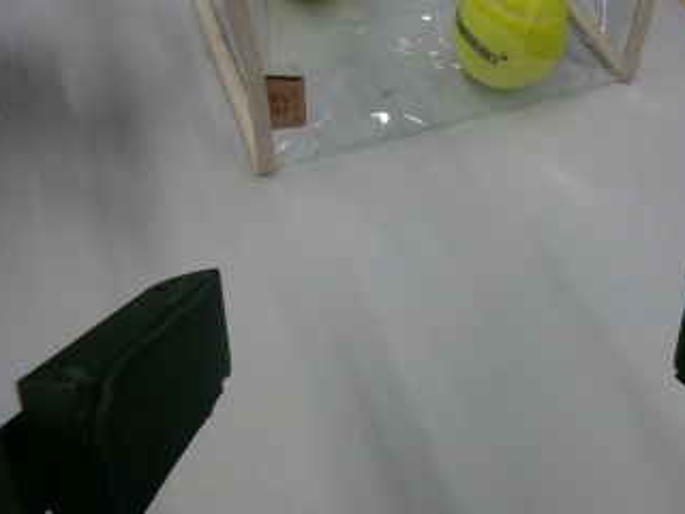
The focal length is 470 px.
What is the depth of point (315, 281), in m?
0.223
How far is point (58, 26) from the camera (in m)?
0.294
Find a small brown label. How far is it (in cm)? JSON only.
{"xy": [285, 101], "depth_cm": 21.7}
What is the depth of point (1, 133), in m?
0.251
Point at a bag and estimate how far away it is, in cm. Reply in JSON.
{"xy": [249, 97], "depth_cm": 20.7}
